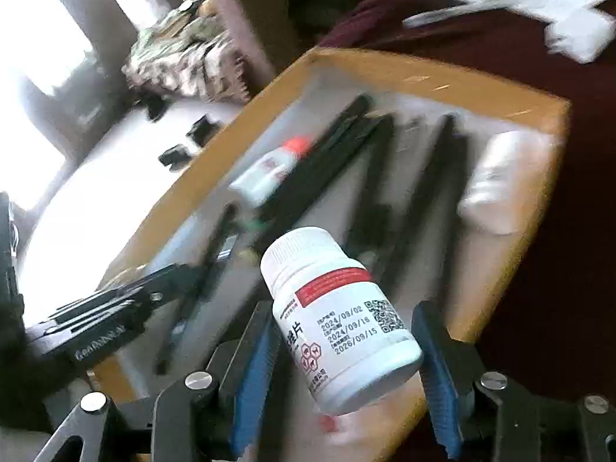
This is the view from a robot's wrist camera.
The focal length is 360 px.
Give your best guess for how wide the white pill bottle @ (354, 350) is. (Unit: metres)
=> 0.03 m.
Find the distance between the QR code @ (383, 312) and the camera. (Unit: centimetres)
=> 10 cm.
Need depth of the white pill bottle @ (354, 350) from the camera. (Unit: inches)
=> 4 in.
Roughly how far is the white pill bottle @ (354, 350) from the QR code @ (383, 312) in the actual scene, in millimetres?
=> 16 mm.
